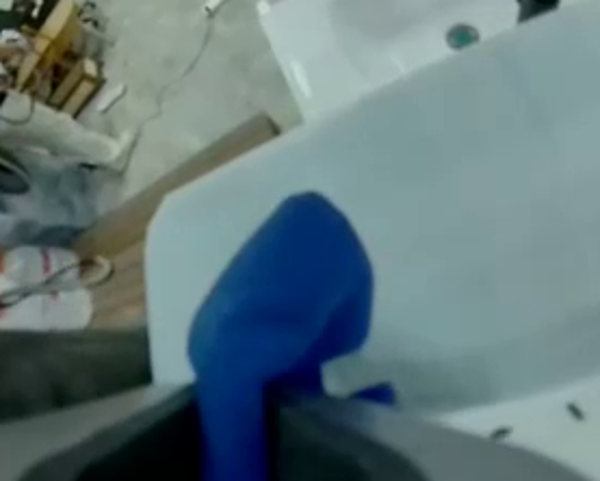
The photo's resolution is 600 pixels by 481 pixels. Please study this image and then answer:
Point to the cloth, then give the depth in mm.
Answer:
(274, 332), 89 mm

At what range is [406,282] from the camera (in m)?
0.158

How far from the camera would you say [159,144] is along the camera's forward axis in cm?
171.6

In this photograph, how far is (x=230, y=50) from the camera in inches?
61.86

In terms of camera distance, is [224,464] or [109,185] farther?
[109,185]

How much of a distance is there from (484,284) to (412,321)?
0.037 metres

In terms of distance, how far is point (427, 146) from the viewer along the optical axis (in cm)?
15.9

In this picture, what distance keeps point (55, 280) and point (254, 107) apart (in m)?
1.548

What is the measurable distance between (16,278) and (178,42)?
70.95 inches

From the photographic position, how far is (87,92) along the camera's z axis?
1.990 m

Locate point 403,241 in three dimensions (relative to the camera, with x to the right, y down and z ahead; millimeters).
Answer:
(51, 1, 160)

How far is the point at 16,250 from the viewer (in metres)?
1.506

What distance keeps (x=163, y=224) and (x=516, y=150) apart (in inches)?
8.70

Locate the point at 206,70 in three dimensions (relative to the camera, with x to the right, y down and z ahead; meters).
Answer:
(-0.496, -0.962, 1.629)

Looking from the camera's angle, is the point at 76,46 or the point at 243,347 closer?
the point at 243,347

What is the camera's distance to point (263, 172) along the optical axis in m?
0.195

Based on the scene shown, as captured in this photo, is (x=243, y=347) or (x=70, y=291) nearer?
(x=243, y=347)

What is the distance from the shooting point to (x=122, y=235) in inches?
61.18
